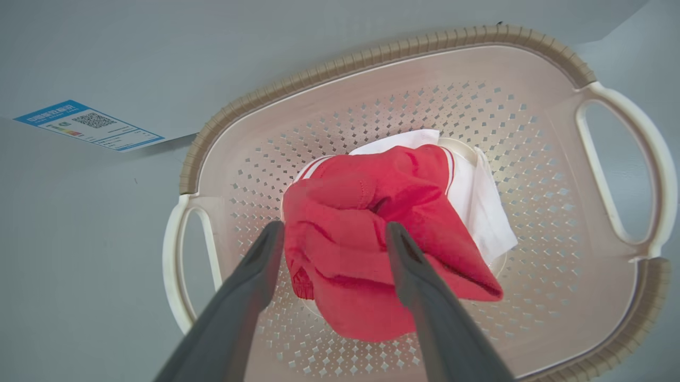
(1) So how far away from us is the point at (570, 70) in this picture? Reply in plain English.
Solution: Around 14.6 centimeters.
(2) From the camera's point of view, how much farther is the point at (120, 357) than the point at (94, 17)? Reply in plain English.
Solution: Estimated 12.2 centimeters.
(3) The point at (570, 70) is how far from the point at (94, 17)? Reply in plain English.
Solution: About 27.4 centimeters.
